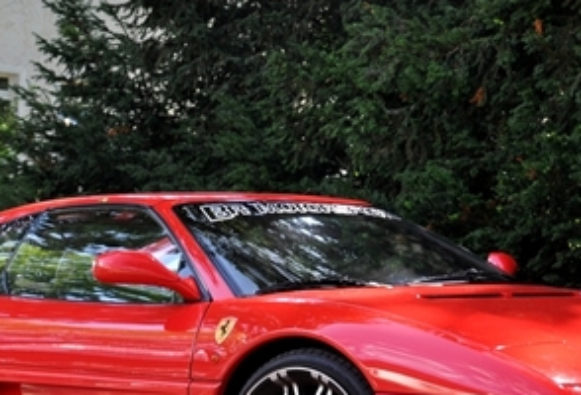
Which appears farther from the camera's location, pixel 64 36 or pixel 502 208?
pixel 64 36

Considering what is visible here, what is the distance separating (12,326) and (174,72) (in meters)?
6.45

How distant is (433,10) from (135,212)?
4.56m

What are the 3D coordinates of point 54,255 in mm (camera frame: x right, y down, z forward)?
(-961, 237, 8355)

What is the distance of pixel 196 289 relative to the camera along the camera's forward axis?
7.61m

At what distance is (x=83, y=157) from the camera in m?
14.1

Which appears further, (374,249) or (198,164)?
(198,164)

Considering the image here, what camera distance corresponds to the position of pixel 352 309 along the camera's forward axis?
7090 mm

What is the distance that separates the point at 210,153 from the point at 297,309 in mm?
6422

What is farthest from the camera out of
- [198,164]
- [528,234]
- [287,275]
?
[198,164]

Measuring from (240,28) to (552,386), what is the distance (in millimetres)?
8209

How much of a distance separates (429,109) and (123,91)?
12.1 ft

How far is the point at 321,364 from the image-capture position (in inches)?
274

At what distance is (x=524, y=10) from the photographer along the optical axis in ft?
36.1

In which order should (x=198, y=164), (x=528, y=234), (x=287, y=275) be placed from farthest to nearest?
(x=198, y=164) → (x=528, y=234) → (x=287, y=275)

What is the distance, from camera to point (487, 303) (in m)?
7.44

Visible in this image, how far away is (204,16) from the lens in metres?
14.7

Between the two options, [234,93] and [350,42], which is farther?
[234,93]

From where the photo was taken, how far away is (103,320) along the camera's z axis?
25.5 ft

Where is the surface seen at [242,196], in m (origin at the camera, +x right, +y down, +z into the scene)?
(-0.20, 0.00, 8.43)

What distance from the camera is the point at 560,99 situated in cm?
1062

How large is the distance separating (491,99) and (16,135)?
4482mm

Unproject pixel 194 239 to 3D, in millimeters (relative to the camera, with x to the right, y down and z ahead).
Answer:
(-367, 163, 7869)
